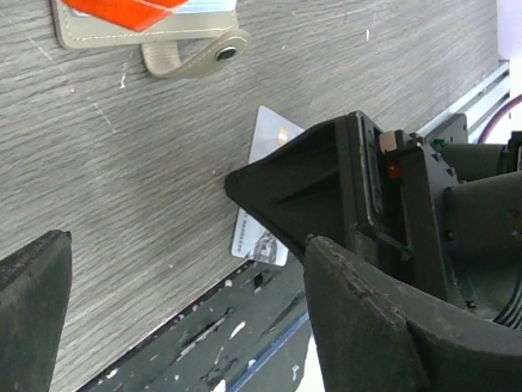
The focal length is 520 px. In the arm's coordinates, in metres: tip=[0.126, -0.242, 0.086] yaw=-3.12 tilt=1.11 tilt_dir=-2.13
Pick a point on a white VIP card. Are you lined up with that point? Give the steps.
White VIP card: at (256, 245)
Going straight down, the gripper lands at: (48, 222)
Error right in the picture ≈ 0.133 m
Error up in the picture ≈ -0.024 m
Picture right, in the arm's axes = (cos(yaw), sin(yaw)) = (cos(-3.12), sin(-3.12)) = (-1.000, -0.022)
Picture up, in the arm's axes = (-sin(yaw), cos(yaw)) = (0.022, -1.000)
Move = error right × picture right + error up × picture up = 0.133 × (-1.000, -0.022) + (-0.024) × (0.022, -1.000) = (-0.134, 0.021) m
New position = tip + move = (0.126, -0.242) + (-0.134, 0.021) = (-0.008, -0.221) m
Distance to move = √((-0.134)² + 0.021²) = 0.136 m
Lined up (within 0.02 m)? 0.136 ≥ 0.02, so no
